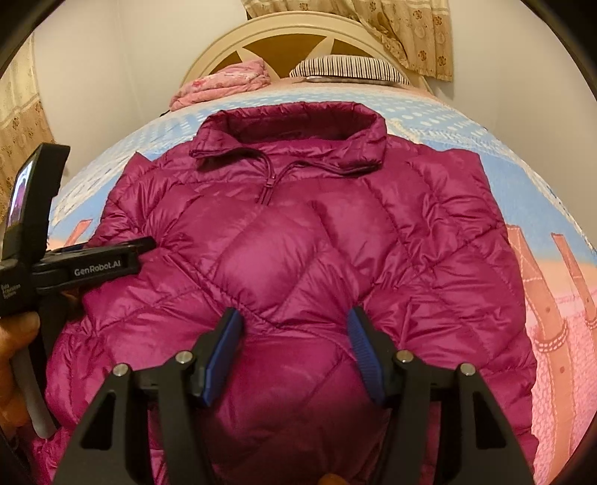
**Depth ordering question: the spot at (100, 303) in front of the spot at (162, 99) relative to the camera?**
Yes.

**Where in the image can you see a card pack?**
The camera can't see the card pack from here.

